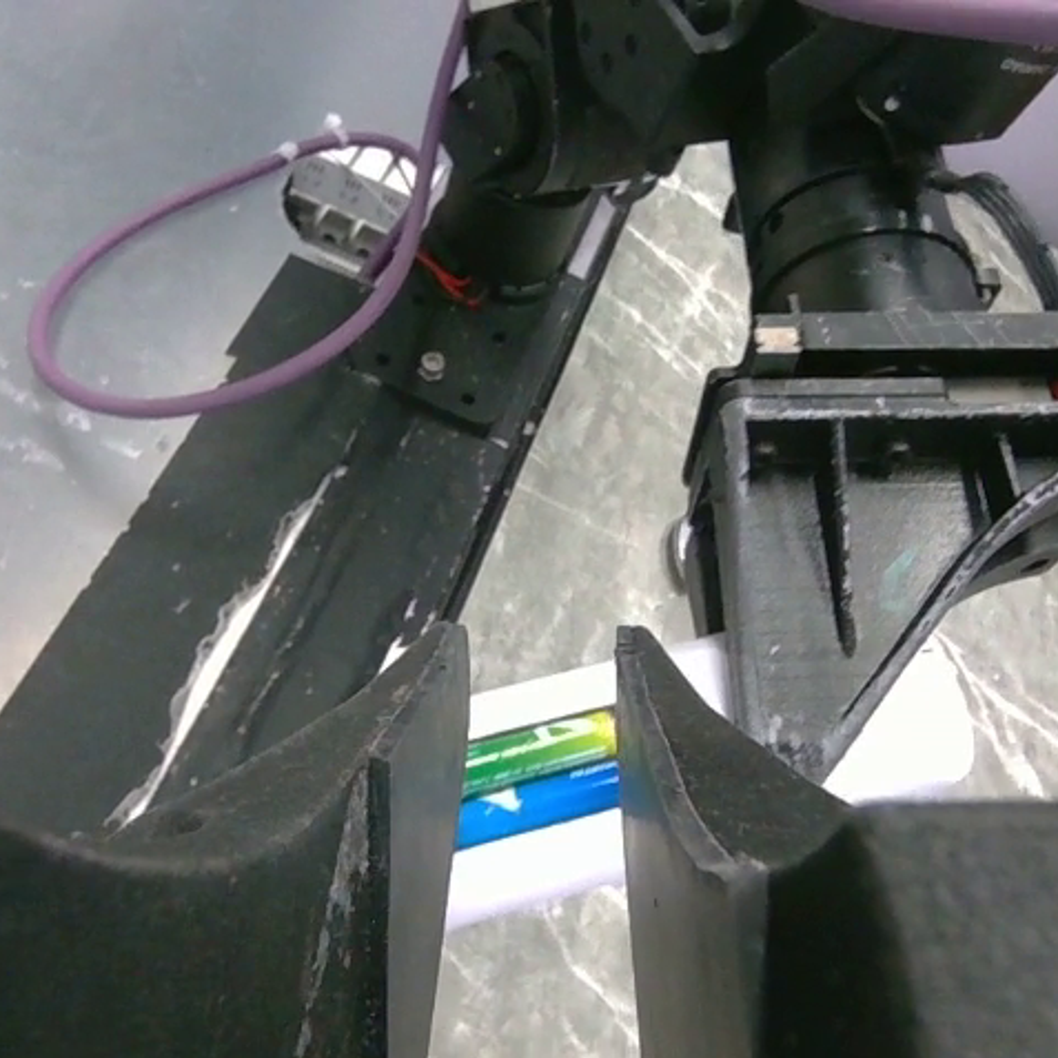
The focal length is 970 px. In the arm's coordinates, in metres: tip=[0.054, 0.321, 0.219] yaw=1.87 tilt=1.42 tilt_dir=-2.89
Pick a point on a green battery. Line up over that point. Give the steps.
Green battery: pixel (540, 753)
Going straight down, the gripper lands at: (361, 889)
Error right in the image ≈ 0.016 m
Error up in the image ≈ -0.001 m
Image right, in the arm's axes = (cos(yaw), sin(yaw)) = (cos(1.87), sin(1.87)) = (-0.295, 0.956)
Image up, in the arm's axes = (-sin(yaw), cos(yaw)) = (-0.956, -0.295)
Move = error right × image right + error up × image up = 0.016 × (-0.295, 0.956) + (-0.001) × (-0.956, -0.295) = (-0.004, 0.016) m
New position = tip + move = (0.054, 0.321) + (-0.004, 0.016) = (0.050, 0.337) m
Length of the move = √((-0.004)² + 0.016²) = 0.016 m
Lined up before moving (within 0.02 m)? 0.016 < 0.02, so yes
